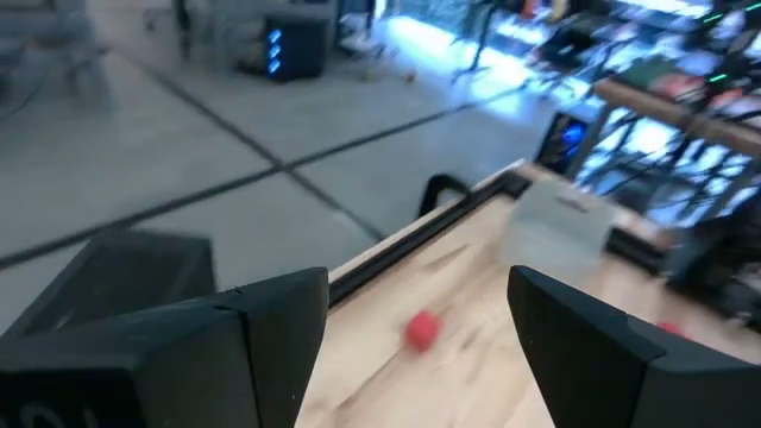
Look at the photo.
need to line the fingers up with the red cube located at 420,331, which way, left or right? Pretty sure it's right.
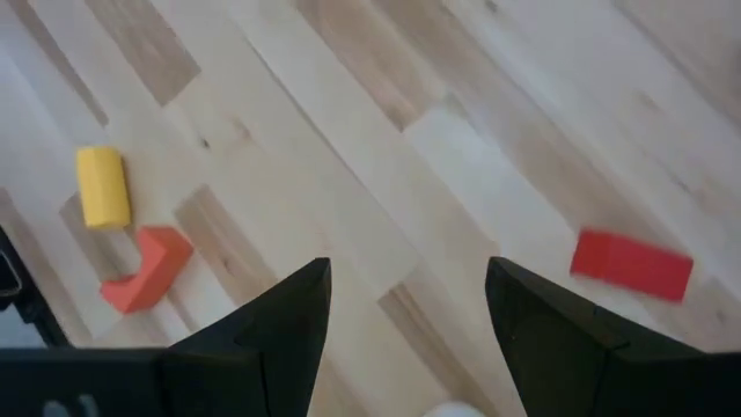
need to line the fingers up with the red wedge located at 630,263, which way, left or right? Pretty sure it's right.
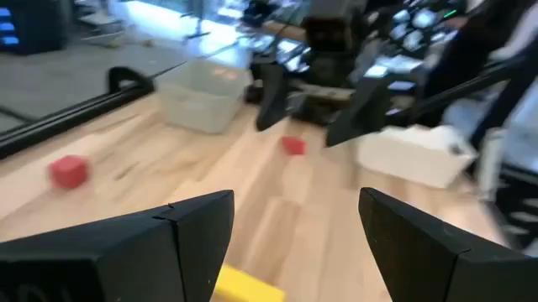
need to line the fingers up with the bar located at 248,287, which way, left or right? Pretty sure it's left.
